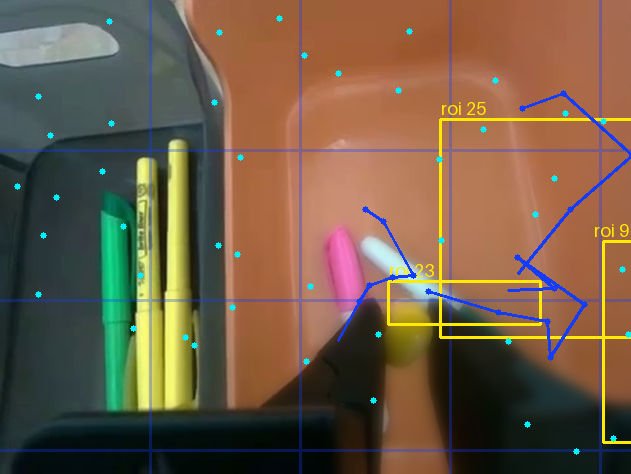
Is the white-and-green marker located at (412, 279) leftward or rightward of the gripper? right
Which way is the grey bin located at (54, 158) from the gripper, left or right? left
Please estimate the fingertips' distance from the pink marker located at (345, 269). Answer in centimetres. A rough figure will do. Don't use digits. eight centimetres
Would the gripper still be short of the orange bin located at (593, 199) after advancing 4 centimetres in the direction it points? yes
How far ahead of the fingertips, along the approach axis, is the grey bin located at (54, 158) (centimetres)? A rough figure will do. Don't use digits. thirteen centimetres
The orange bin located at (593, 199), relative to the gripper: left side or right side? right
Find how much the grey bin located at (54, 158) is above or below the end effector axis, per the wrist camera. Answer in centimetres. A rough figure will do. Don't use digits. two centimetres up
